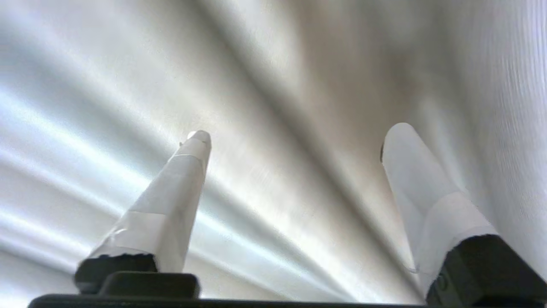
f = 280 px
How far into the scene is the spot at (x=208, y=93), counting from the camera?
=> About 212 mm.
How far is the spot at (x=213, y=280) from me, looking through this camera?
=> About 583 mm.
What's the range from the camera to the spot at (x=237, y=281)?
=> About 627 mm.
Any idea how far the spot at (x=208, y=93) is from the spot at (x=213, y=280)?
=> About 492 mm.
